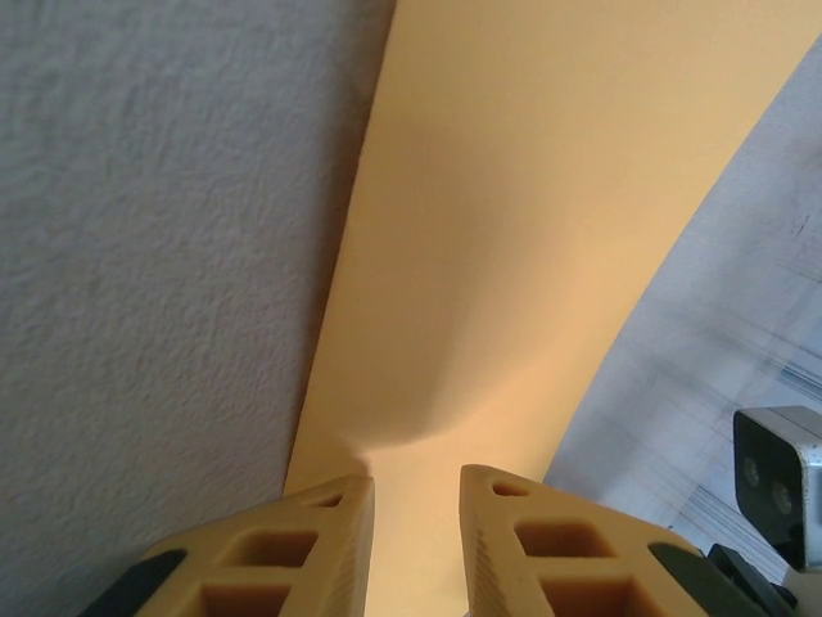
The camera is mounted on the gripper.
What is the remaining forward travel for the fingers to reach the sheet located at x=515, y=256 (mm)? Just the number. 13
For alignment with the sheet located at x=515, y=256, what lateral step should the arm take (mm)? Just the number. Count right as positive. +18
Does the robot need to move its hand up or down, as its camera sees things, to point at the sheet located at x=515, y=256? up
